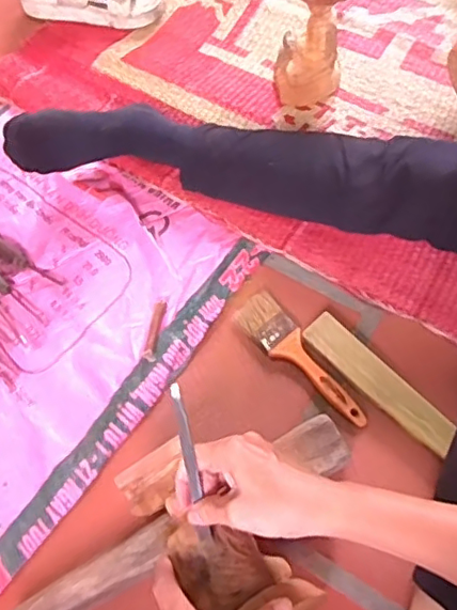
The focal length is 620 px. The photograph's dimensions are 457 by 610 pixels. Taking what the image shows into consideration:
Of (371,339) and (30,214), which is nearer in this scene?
(371,339)

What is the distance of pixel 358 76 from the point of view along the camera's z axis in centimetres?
85.3

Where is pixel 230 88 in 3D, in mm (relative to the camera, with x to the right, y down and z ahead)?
(3, -308, 858)

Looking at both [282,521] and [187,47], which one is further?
[187,47]

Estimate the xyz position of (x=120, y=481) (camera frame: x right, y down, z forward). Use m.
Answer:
(-0.092, 0.150, 0.557)

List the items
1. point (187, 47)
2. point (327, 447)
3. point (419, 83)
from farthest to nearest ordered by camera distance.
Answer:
point (187, 47), point (419, 83), point (327, 447)

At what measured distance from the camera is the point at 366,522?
45.5 centimetres

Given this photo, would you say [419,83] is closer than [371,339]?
No

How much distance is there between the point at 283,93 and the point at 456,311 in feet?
1.232

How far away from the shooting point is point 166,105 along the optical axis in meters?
0.855

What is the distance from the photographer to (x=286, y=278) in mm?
719

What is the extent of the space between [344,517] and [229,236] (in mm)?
379

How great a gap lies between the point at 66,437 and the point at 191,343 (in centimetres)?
15.9

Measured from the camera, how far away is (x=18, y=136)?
694mm

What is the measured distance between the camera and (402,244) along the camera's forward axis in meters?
0.716

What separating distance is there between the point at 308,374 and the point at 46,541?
29.7 cm

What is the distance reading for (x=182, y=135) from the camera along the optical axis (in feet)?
2.494

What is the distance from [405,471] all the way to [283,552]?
0.453ft

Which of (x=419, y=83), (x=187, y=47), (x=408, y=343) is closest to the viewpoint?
(x=408, y=343)

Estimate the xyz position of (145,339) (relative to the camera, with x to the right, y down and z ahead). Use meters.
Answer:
(-0.089, 0.036, 0.692)

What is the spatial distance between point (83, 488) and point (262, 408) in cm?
19.1

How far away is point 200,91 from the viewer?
2.826ft

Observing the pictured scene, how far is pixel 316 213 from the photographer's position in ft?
2.374
